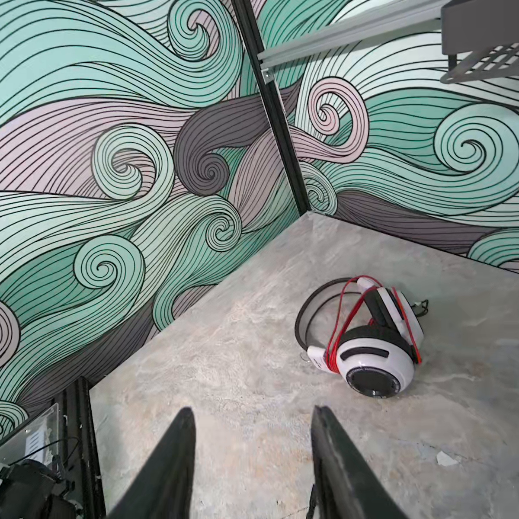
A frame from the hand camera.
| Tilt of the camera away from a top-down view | 56° |
